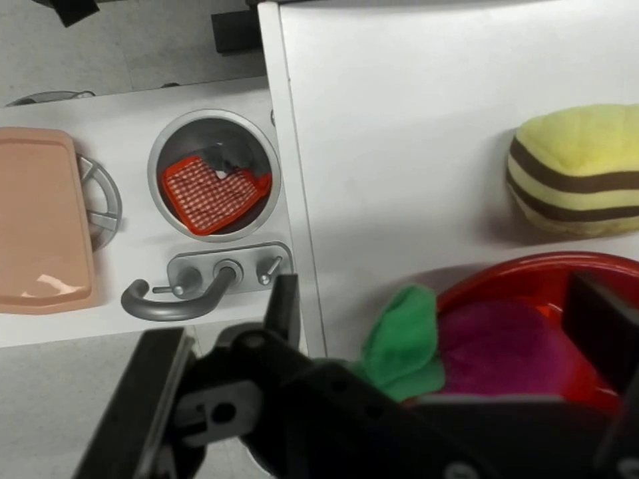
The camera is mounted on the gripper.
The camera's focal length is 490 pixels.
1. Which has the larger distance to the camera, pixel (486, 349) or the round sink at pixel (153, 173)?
The round sink at pixel (153, 173).
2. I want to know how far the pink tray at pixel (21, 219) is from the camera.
23.8 inches.
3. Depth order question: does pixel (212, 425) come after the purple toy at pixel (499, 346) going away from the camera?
No.
